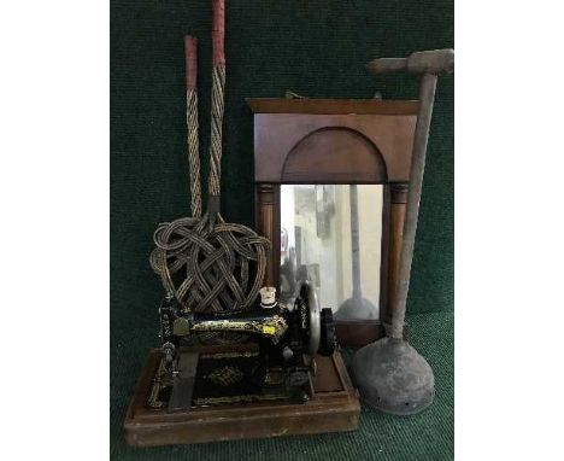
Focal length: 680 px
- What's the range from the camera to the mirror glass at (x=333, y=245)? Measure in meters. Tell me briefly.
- Roughly 1.55 m from the viewpoint.
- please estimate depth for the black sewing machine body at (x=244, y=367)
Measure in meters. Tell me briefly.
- 1.38 m from the camera.
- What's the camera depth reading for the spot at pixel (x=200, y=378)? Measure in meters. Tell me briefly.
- That's 1.34 m.
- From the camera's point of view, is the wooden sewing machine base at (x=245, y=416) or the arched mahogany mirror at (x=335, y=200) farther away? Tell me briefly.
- That would be the arched mahogany mirror.
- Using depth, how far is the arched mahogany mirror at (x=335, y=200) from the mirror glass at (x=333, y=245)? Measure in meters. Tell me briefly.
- Straight line: 0.10 m.
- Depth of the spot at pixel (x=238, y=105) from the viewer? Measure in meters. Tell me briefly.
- 1.56 m from the camera.
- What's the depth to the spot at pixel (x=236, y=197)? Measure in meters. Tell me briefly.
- The depth is 1.60 m.
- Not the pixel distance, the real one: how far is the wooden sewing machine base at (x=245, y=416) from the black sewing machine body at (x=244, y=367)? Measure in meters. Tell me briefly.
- roughly 0.14 m
